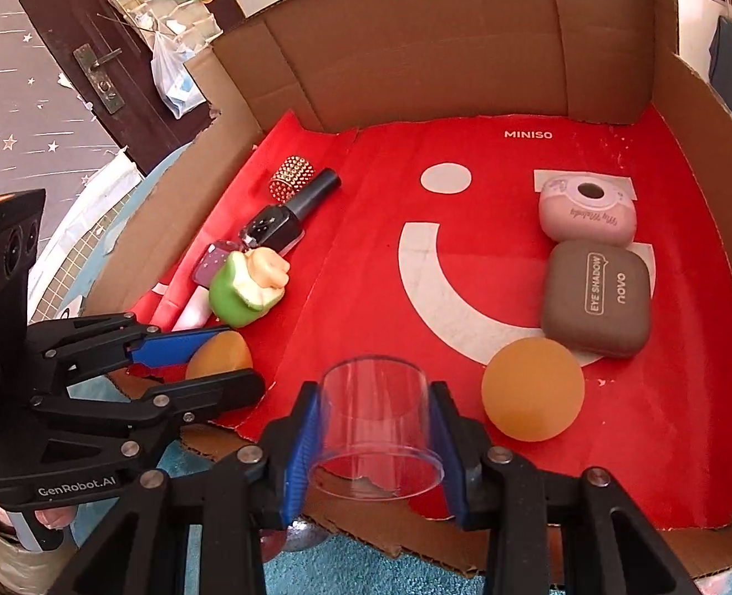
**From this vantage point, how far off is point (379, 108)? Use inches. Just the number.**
9.8

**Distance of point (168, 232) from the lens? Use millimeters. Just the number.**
235

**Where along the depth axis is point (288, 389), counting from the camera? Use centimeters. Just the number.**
15.5

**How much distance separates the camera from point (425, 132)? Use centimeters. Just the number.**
23.4

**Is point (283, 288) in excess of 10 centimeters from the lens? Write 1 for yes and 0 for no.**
1

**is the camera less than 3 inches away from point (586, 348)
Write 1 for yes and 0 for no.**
0

